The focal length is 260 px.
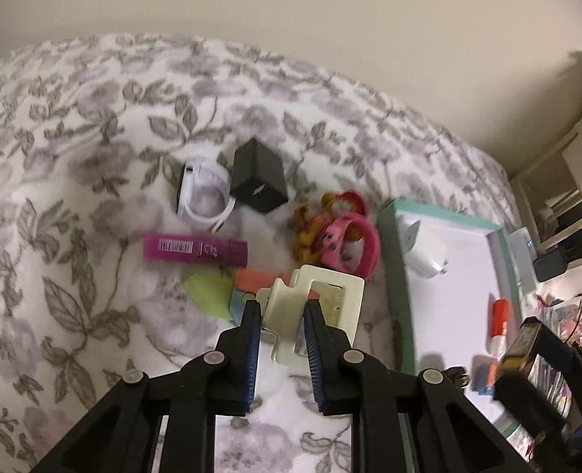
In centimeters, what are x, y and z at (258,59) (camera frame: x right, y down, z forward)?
(-4.6, -26.6, 32.9)

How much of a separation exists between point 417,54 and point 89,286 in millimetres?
534

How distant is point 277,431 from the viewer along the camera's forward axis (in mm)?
155

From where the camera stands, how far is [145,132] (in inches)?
8.84

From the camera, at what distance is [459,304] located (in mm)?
250

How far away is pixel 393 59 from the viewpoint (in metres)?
0.346

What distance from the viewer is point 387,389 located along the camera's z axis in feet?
0.206

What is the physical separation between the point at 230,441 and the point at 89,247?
184mm

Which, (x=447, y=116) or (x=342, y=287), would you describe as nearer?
(x=342, y=287)

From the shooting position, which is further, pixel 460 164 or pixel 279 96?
pixel 460 164

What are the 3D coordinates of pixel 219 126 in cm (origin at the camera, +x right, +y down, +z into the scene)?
(-7.3, -11.6, 25.3)

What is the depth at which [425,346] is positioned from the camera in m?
0.216

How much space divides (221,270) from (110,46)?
0.429 metres

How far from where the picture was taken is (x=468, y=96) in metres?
0.369

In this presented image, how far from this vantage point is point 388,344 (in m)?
0.209

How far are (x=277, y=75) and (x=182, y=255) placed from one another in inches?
11.12

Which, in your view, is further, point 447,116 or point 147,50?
point 447,116

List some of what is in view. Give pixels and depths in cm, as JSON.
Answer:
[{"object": "tray", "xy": [396, 288], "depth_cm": 21.7}, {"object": "white watch", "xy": [205, 194], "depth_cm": 21.6}, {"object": "purple tube", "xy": [194, 250], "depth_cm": 18.4}, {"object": "cream plastic clip", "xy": [287, 316], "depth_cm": 12.2}, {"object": "black cube", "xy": [259, 181], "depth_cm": 19.1}]
